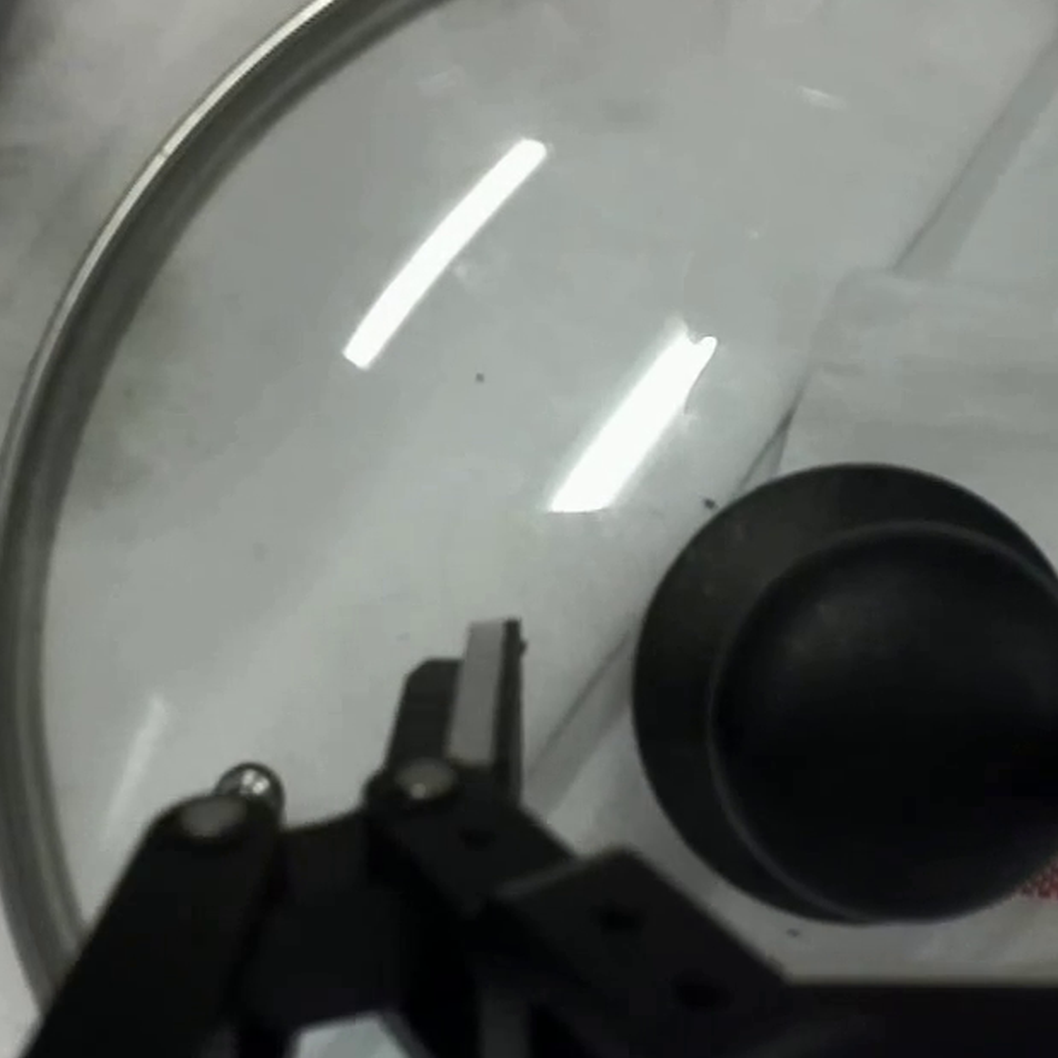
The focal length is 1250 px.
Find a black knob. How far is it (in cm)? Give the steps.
Location: (867, 658)
Edge pixels: (865, 467), (865, 920)
Size in pixels = 920 - 467 = 453 px
Real size ≈ 5.9 cm
Depth = focal length * real size / size in pixels = 1250 * 5.9 / 453 = 16.3 cm
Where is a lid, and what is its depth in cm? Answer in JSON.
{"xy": [662, 214], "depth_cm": 19.9}
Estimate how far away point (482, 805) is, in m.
0.117
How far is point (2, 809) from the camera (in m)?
0.191
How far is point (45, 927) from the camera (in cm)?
19.2
